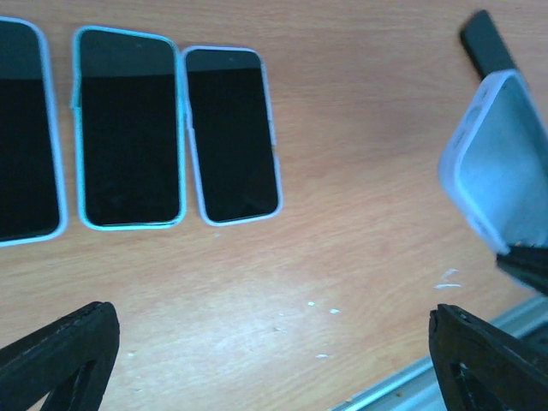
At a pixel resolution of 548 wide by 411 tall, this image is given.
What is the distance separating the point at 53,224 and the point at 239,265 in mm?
147

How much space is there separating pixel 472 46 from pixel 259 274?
40.9cm

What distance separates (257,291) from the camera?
1.007 feet

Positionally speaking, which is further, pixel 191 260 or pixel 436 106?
pixel 436 106

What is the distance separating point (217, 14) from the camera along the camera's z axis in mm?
296

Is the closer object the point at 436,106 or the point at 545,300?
the point at 436,106

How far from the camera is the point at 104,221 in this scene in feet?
0.806

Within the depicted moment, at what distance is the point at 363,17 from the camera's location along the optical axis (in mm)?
369

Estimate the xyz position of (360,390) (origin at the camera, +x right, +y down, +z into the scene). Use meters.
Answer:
(0.095, 0.201, 0.355)

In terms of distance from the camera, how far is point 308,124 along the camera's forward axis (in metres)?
0.335

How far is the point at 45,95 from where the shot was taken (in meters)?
0.230

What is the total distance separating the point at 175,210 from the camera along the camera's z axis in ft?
0.874

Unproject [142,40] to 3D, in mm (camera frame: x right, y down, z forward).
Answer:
(-100, -126, 259)

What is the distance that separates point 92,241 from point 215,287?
0.342 feet

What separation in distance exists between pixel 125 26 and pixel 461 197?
0.271m

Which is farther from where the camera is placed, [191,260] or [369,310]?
[369,310]

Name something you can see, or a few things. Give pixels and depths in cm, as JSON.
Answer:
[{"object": "case", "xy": [505, 163], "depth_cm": 22.3}, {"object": "black slab", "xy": [486, 38], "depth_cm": 45.2}]

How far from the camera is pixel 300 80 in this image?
33.2cm
